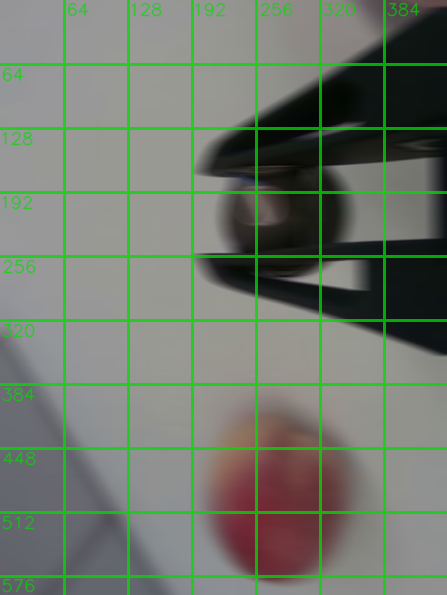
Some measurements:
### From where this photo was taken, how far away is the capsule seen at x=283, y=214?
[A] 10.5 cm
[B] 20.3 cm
A

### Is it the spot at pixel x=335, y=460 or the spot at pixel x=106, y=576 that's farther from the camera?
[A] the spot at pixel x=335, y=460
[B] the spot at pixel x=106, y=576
B

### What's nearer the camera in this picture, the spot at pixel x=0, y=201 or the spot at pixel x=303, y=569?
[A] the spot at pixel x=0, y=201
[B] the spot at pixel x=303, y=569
B

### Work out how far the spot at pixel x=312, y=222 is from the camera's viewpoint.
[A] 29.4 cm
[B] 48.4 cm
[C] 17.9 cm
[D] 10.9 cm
D

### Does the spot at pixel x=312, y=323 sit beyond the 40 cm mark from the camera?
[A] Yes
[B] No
B

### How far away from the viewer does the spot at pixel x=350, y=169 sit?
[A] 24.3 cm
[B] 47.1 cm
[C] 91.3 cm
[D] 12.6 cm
A

